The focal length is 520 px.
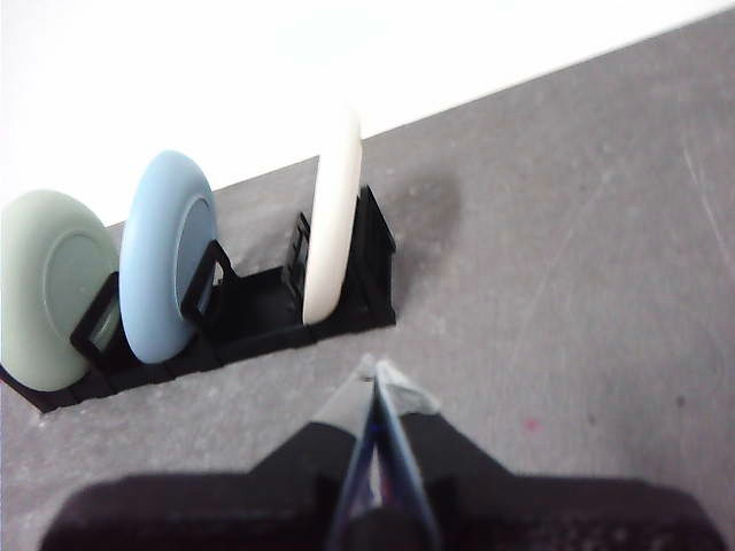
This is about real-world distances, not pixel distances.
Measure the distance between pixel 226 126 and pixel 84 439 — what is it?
0.476 meters

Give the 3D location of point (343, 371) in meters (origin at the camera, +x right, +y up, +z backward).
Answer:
(-0.028, -0.082, -0.436)

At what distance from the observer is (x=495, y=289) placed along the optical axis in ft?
1.446

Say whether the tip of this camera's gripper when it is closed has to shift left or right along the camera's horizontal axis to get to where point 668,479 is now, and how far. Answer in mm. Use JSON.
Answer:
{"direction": "right", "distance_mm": 161}

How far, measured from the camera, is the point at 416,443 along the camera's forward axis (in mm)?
88

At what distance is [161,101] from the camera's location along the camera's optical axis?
2.493 feet

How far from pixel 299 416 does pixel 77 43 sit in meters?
0.631

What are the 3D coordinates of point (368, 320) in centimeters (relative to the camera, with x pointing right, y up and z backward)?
(-0.8, -4.1, -45.5)

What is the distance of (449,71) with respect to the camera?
0.713 metres

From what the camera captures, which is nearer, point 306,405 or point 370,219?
point 306,405

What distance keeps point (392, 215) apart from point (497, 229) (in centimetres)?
13.5

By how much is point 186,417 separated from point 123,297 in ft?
0.435

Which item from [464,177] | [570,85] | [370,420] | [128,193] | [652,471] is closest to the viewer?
[370,420]

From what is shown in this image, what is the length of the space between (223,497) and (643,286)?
1.294 ft

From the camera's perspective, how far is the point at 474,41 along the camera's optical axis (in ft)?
2.259

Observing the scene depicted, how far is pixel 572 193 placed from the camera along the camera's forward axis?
0.497 metres

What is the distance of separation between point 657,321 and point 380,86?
0.511m

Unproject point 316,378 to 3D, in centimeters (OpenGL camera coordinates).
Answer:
(-5.1, -8.9, -44.1)

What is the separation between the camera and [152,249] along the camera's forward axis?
15.77 inches

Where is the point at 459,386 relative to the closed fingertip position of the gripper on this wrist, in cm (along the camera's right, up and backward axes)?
(6.2, -5.7, -24.8)

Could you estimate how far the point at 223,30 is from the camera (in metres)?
0.697

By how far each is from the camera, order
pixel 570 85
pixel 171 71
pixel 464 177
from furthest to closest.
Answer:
pixel 171 71, pixel 570 85, pixel 464 177

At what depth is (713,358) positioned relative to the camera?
1.067 ft

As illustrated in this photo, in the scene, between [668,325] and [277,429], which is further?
[277,429]

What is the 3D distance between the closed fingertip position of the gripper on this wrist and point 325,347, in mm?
339

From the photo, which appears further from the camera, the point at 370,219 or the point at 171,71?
the point at 171,71

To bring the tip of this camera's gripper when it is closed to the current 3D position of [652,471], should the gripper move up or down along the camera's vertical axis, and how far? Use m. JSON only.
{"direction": "down", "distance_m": 0.085}
